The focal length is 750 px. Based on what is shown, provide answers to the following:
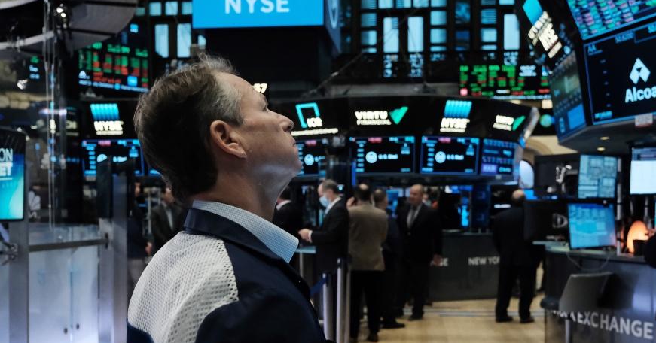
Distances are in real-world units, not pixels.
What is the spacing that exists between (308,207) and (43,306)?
6551 mm

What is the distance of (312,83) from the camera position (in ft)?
25.7

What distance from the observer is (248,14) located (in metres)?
7.27

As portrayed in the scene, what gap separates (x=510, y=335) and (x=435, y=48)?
13.4m

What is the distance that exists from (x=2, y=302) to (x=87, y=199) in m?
8.49

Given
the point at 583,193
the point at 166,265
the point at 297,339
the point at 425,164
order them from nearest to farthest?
the point at 297,339 → the point at 166,265 → the point at 583,193 → the point at 425,164

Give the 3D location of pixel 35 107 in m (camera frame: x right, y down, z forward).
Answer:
(-3.37, -0.74, 8.86)

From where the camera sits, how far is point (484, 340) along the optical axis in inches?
296

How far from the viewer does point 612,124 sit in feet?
19.0

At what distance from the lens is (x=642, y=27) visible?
516cm

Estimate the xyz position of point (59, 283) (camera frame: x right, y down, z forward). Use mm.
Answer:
(-1856, 775, 5327)

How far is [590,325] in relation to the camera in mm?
5304

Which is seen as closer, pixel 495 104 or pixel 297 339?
pixel 297 339

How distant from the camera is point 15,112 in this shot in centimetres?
821

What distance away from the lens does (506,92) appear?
18.1 m

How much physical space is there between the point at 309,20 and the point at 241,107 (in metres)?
6.21

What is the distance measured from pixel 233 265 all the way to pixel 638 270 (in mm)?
4387

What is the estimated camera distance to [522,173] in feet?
63.5

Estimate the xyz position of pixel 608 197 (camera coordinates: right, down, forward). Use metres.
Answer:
(2.15, 0.20, 5.68)

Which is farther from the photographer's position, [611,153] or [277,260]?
[611,153]

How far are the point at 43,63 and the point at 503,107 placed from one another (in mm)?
6933

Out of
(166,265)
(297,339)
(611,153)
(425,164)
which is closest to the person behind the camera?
(297,339)

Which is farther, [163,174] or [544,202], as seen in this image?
[544,202]
